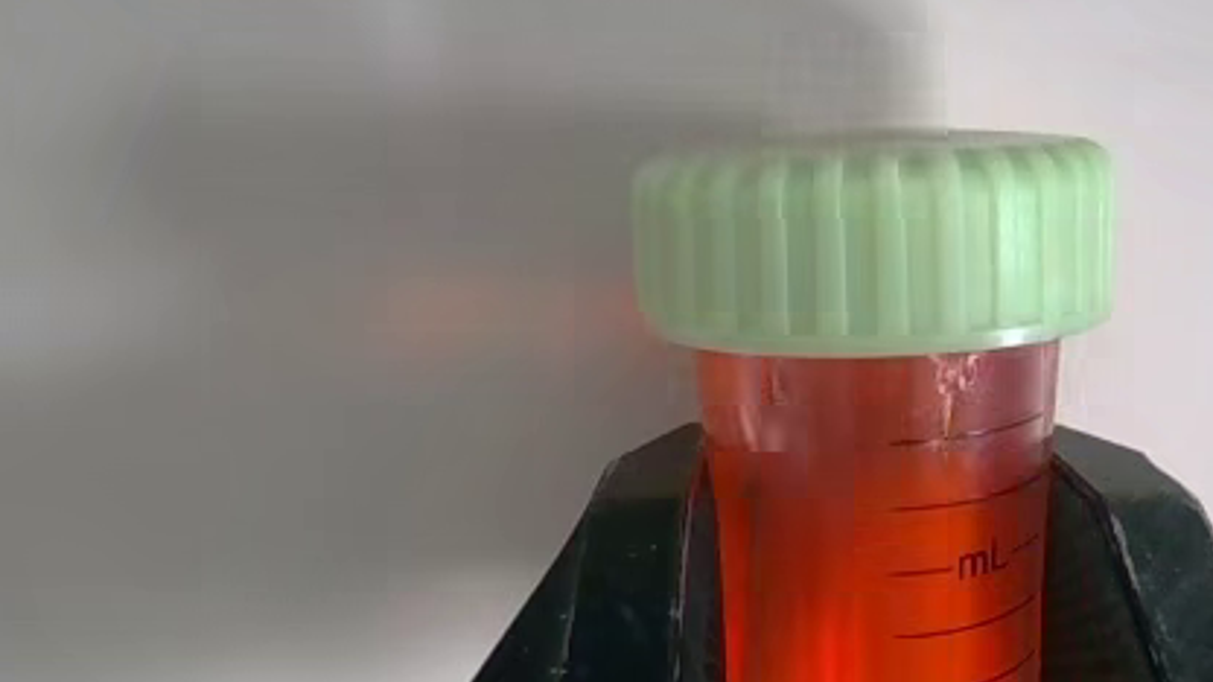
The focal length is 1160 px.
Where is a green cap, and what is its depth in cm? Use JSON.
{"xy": [867, 243], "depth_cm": 7.3}
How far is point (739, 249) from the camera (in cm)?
7.6
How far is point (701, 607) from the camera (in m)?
0.08
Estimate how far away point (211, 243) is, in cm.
10.2
